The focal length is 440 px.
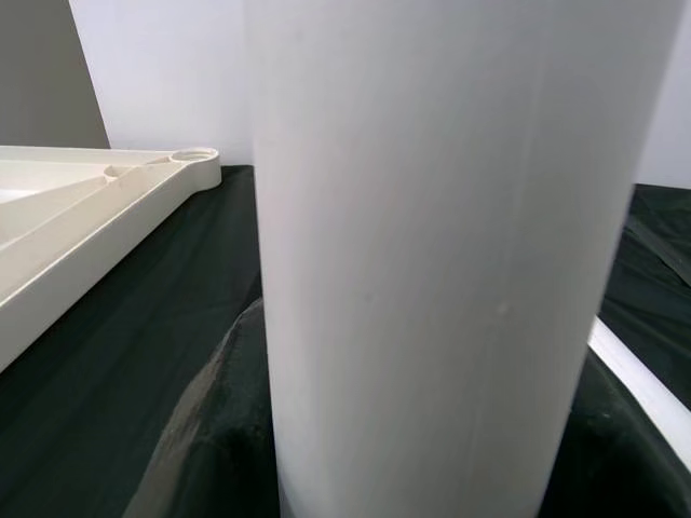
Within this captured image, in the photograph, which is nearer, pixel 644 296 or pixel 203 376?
pixel 203 376

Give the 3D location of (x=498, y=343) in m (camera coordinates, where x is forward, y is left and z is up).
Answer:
(0.054, -0.019, -0.011)

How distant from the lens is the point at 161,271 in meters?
0.30

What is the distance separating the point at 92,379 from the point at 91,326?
0.05 m

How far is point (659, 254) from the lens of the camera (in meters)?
0.35

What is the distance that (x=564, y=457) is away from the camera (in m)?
0.06

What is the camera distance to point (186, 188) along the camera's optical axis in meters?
0.44

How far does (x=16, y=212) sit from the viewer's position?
13.27 inches

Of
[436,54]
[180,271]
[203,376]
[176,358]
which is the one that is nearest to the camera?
[436,54]

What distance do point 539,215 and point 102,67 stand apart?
2.037 feet

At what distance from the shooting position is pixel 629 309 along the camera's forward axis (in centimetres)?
27.7

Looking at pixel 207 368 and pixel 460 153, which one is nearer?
pixel 460 153

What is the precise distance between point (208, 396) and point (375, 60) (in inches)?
1.87

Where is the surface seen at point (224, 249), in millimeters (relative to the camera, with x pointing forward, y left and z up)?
(332, 92, 3)

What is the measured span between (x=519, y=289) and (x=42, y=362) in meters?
0.26

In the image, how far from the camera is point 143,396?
20.2 cm

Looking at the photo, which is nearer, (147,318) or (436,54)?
(436,54)

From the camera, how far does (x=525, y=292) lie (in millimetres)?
52

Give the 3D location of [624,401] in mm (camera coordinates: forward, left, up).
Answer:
(62, -40, -21)

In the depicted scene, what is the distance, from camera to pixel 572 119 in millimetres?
45

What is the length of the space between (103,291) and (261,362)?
0.863 ft

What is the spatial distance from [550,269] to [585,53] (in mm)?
23

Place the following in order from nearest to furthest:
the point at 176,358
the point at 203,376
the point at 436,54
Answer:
the point at 436,54
the point at 203,376
the point at 176,358
